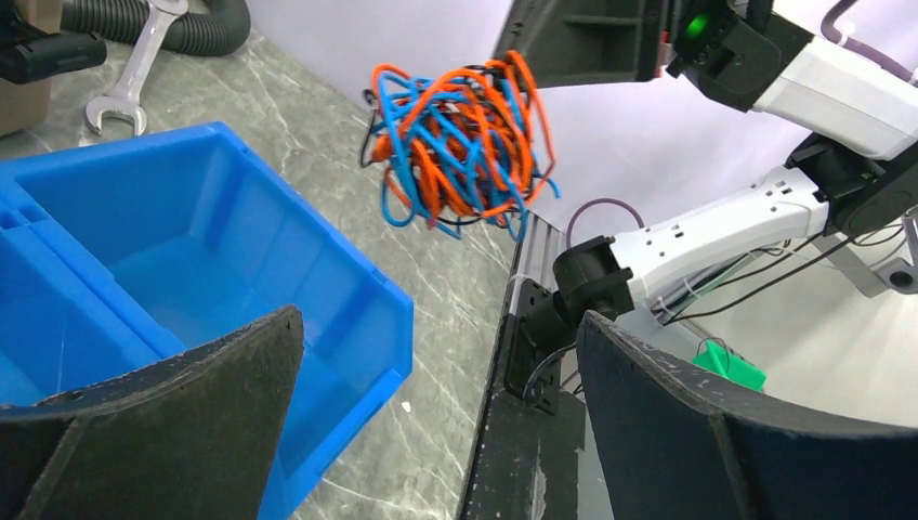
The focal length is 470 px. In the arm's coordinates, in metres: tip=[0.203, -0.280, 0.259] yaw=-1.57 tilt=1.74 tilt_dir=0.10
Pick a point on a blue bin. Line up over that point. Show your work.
Blue bin: at (176, 226)
Going straight down, the gripper lands: below the image
Error right in the image ≈ -0.137 m
Error up in the image ≈ 0.209 m
Image right, in the arm's axes = (cos(yaw), sin(yaw)) = (cos(-1.57), sin(-1.57)) = (0.001, -1.000)
Image up, in the arm's axes = (-sin(yaw), cos(yaw)) = (1.000, 0.001)
Move = error right × image right + error up × image up = -0.137 × (0.001, -1.000) + 0.209 × (1.000, 0.001) = (0.209, 0.137) m
Goal = tip + move = (0.203, -0.280) + (0.209, 0.137) = (0.412, -0.143) m
Distance to move = √(0.209² + 0.137²) = 0.250 m
Lined up before the move (within 0.02 m)? 0.250 ≥ 0.02, so no
